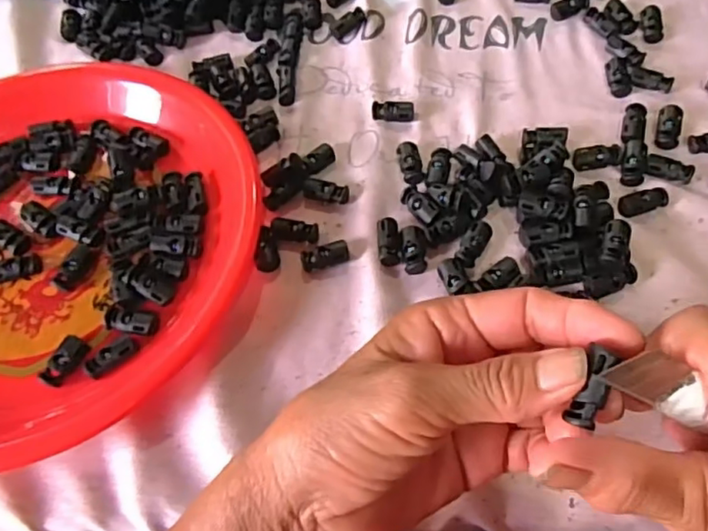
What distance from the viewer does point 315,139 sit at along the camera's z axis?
1.277ft

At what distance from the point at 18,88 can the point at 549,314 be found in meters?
0.360

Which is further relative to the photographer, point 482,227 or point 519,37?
point 519,37

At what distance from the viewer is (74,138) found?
1.325ft

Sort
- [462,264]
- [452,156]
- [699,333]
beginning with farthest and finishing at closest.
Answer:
[452,156] → [462,264] → [699,333]

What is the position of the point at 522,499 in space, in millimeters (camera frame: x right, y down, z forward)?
(78, 108, 272)

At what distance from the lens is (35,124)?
15.88 inches

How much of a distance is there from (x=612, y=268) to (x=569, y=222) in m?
0.034

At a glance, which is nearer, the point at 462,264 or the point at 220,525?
the point at 220,525

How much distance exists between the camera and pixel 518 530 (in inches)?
10.68

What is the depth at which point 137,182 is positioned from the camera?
384 mm

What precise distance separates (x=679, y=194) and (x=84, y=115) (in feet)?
1.246

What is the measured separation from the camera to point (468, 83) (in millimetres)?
399

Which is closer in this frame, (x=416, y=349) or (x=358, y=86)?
(x=416, y=349)

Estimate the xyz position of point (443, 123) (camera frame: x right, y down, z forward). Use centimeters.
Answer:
(5.8, -9.2, 38.6)

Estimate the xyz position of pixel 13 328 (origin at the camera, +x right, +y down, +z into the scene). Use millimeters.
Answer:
(-186, 35, 344)

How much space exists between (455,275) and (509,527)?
0.128 meters

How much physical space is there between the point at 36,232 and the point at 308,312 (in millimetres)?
171

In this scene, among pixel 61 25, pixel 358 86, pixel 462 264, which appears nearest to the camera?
pixel 462 264

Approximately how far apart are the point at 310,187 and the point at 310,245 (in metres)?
0.036

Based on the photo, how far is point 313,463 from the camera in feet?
0.669

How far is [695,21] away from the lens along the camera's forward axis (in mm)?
402

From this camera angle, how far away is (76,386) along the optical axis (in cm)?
32.9
